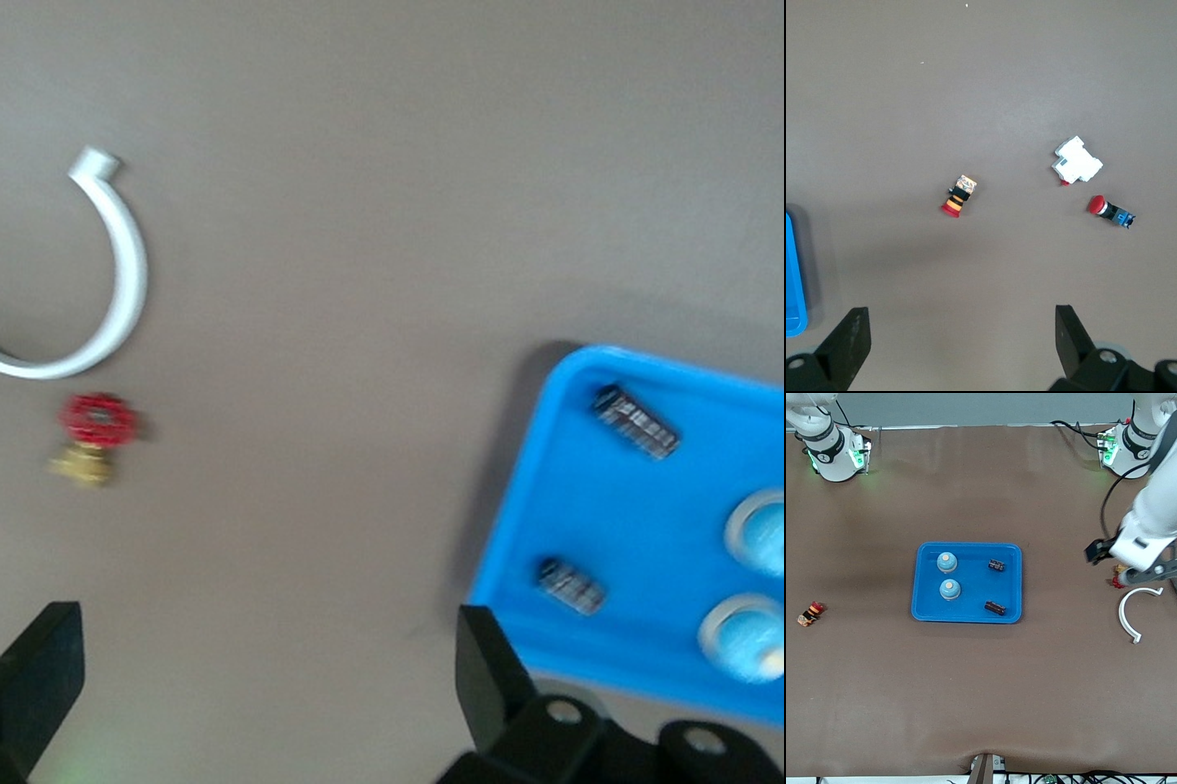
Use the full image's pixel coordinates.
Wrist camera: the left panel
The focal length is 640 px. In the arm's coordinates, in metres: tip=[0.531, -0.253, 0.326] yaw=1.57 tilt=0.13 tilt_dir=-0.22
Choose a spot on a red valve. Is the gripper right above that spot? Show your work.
Red valve: at (95, 428)
Where the gripper would land: (307, 384)
Offset right in the image ≈ -0.157 m
Offset up in the image ≈ -0.024 m
Image right, in the arm's axes = (cos(yaw), sin(yaw)) = (cos(1.57), sin(1.57)) = (0.001, 1.000)
Image up, in the arm's axes = (-sin(yaw), cos(yaw)) = (-1.000, 0.001)
Move = offset right × image right + offset up × image up = -0.157 × (0.001, 1.000) + (-0.024) × (-1.000, 0.001) = (0.024, -0.157) m
Goal = tip + move = (0.531, -0.253) + (0.024, -0.157) = (0.555, -0.410) m
Distance to move = √(0.024² + (-0.157)²) = 0.159 m
Lined up (within 0.02 m)? 0.159 ≥ 0.02, so no
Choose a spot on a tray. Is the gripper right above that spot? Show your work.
Tray: at (645, 507)
Where the gripper would land: (307, 384)
Offset right in the image ≈ 0.269 m
Offset up in the image ≈ -0.104 m
Image right, in the arm's axes = (cos(yaw), sin(yaw)) = (cos(1.57), sin(1.57)) = (0.001, 1.000)
Image up, in the arm's axes = (-sin(yaw), cos(yaw)) = (-1.000, 0.001)
Move = offset right × image right + offset up × image up = 0.269 × (0.001, 1.000) + (-0.104) × (-1.000, 0.001) = (0.104, 0.269) m
Goal = tip + move = (0.531, -0.253) + (0.104, 0.269) = (0.635, 0.016) m
Distance to move = √(0.104² + 0.269²) = 0.288 m
Lined up (within 0.02 m)? 0.288 ≥ 0.02, so no
